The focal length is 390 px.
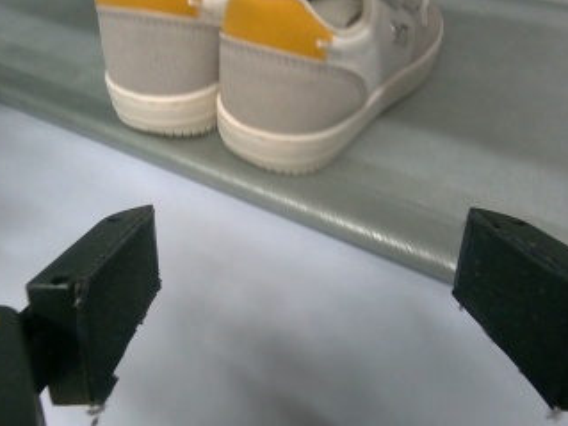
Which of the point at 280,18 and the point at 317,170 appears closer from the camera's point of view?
the point at 280,18

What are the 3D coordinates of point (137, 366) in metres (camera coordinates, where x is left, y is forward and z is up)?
(0.047, 0.121, -0.049)

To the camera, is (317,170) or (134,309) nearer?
(134,309)

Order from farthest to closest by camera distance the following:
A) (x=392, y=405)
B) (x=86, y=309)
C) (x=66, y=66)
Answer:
(x=66, y=66) → (x=392, y=405) → (x=86, y=309)

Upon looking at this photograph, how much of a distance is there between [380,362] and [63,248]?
0.124 metres

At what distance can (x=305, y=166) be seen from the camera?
0.544 ft

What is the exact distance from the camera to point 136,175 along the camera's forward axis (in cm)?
17.2

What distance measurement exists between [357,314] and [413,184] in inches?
2.58

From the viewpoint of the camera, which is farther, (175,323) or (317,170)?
(317,170)

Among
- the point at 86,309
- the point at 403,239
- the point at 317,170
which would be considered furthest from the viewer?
the point at 317,170

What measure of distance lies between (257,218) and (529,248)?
3.99 inches

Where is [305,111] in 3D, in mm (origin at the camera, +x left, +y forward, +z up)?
(-8, 146, 38)

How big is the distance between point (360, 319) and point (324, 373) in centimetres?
2.2

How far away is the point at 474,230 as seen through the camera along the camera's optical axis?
0.090m

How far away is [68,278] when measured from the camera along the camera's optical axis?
63mm

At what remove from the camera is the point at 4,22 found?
0.836 feet

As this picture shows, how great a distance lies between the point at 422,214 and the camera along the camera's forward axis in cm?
15.7

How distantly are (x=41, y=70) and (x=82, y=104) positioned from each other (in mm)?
49

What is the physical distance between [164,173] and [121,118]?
36mm

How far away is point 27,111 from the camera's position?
7.80 inches

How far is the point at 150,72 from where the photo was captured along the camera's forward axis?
0.506ft

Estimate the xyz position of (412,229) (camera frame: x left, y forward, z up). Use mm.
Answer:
(-49, 152, -6)

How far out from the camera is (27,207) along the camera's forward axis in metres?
0.160
